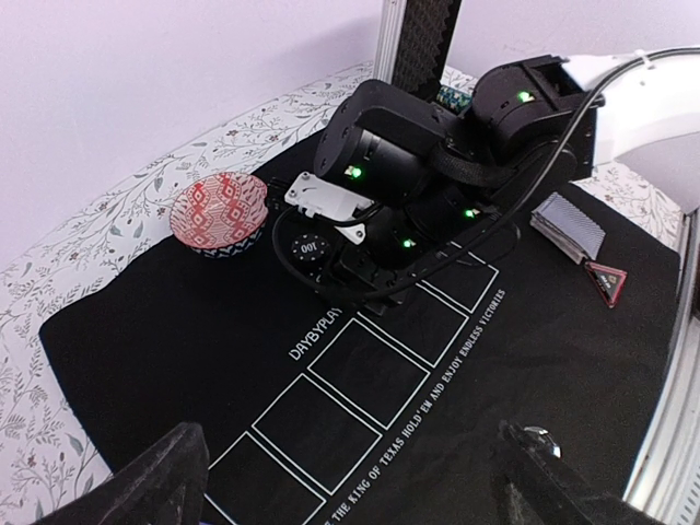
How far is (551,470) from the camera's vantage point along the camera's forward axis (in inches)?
2.51

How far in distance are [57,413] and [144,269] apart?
0.20m

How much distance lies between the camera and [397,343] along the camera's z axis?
0.36m

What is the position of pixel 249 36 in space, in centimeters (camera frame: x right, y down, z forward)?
(-15.4, -35.2, 50.9)

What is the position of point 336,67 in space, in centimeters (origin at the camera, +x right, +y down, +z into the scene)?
(-2.1, -38.5, 68.7)

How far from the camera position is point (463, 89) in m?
0.68

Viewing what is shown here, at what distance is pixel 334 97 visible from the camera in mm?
633

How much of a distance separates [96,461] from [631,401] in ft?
1.85

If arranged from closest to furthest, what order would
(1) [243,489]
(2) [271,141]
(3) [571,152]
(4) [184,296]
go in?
(3) [571,152]
(1) [243,489]
(4) [184,296]
(2) [271,141]

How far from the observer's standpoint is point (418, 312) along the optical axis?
38.2cm

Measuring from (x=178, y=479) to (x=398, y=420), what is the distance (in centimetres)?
27.1

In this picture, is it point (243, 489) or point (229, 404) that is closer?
point (243, 489)

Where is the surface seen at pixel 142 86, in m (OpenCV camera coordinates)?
(-0.289, -0.242, 0.436)

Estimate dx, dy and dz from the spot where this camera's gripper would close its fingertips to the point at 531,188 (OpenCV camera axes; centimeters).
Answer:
(10.0, -9.0, 9.2)

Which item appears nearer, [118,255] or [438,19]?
[118,255]

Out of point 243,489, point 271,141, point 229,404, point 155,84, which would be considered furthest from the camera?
point 271,141

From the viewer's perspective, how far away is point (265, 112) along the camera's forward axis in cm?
60.4

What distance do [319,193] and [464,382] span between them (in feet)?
0.73

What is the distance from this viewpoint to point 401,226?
0.27 m

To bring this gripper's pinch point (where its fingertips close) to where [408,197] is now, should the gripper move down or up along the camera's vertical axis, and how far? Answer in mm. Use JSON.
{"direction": "up", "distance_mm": 89}

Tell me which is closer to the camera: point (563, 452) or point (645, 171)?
point (563, 452)

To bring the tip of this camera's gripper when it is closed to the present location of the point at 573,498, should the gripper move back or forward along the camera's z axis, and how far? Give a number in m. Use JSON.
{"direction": "back", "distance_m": 0.041}

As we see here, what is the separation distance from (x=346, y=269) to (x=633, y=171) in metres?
0.68

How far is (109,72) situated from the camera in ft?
1.26

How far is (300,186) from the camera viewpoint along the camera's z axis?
0.30 meters

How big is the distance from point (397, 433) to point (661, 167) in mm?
701

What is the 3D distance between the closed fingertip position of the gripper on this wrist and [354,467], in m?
0.23
